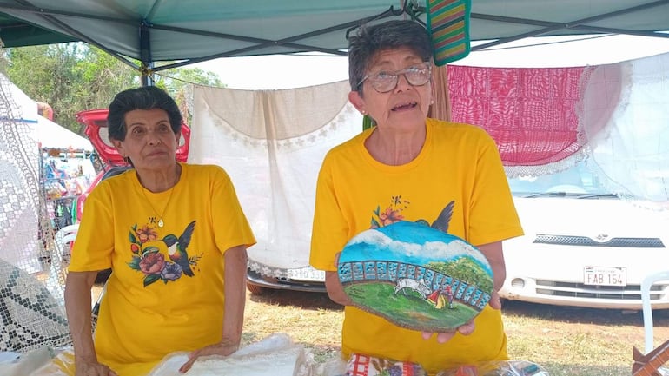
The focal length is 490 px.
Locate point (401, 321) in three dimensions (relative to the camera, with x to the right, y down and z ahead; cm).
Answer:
(16, 32, 118)

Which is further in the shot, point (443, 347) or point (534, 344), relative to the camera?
point (534, 344)

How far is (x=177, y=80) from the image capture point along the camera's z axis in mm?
3818

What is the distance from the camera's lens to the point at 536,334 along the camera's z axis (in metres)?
4.30

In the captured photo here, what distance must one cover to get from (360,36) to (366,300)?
0.74 metres

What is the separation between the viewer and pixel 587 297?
4270mm

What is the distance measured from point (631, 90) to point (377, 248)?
2.70 meters

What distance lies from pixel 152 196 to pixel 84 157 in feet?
37.0

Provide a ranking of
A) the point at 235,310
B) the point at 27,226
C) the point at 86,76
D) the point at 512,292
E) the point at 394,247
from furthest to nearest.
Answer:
the point at 86,76 → the point at 512,292 → the point at 27,226 → the point at 235,310 → the point at 394,247

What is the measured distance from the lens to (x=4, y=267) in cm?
219

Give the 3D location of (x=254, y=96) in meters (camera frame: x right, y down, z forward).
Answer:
(-0.62, -0.70, 3.77)

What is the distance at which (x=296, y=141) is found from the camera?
377 cm

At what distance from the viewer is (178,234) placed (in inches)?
73.4

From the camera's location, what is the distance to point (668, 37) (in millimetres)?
3141

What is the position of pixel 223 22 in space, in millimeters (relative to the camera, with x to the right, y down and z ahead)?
(-772, -1156, 3428)

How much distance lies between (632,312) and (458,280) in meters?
4.46

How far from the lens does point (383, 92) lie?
1.34m

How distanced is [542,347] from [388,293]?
3.48 metres

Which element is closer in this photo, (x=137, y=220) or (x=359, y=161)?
(x=359, y=161)

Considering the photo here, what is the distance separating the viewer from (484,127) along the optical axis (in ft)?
11.0

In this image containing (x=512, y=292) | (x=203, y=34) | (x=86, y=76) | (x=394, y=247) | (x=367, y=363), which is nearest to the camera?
(x=394, y=247)

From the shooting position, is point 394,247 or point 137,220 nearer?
point 394,247

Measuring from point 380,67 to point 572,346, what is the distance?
3649mm
